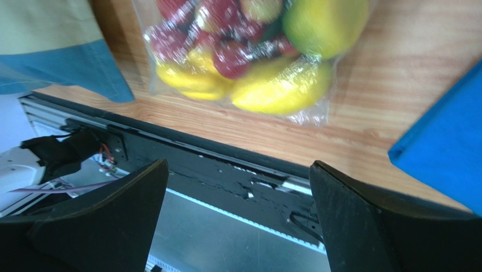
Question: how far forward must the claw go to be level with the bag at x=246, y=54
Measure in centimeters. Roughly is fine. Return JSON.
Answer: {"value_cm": 13}

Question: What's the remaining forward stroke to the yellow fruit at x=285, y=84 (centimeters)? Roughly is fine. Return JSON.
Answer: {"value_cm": 11}

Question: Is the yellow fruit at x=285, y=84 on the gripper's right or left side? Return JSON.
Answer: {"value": "right"}

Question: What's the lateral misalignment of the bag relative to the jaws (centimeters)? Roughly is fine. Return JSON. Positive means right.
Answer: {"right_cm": 1}

